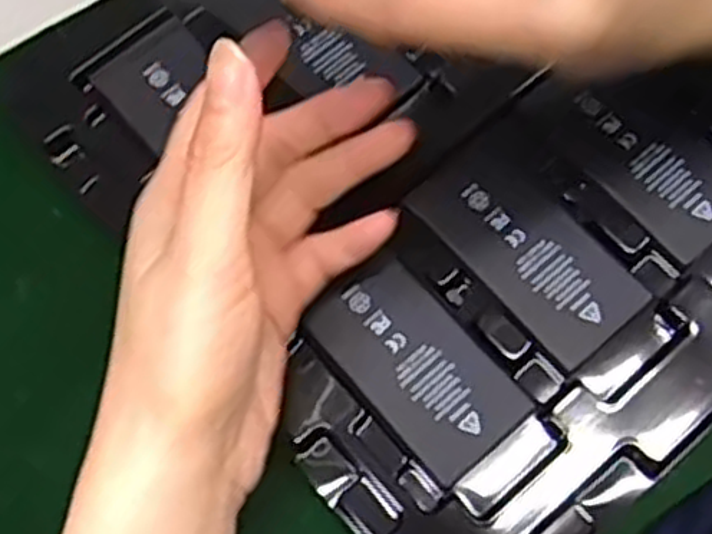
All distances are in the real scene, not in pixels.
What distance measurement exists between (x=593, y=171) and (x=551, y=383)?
0.269ft

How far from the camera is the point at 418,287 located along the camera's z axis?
0.349 m

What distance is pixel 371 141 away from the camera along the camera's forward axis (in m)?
0.317

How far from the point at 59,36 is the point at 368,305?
168 mm

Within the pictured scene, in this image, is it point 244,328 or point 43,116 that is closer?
point 244,328

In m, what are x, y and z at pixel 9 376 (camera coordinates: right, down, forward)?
(-0.128, 0.040, 0.359)

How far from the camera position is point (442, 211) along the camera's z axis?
1.179ft

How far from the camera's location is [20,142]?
38.2cm

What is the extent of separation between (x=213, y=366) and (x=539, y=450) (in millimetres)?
134

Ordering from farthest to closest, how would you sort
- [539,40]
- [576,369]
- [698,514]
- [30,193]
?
[30,193], [576,369], [698,514], [539,40]

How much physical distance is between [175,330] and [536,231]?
16.0cm

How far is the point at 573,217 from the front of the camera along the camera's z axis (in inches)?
14.01

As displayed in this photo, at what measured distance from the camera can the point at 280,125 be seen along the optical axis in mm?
317

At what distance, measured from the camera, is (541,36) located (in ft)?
0.765

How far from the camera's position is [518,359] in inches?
13.47

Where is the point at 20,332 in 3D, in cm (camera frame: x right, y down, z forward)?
(-12.5, 2.4, 36.5)

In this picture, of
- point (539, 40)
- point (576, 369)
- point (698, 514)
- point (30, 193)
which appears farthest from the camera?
point (30, 193)

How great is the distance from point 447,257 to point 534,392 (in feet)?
0.187

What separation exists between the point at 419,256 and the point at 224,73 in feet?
0.409

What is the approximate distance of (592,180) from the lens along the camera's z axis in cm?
36.1

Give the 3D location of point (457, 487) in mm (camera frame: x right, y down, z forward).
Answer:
(34, 74, 328)

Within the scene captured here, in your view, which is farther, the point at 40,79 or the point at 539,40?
the point at 40,79

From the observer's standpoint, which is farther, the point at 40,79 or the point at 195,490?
the point at 40,79
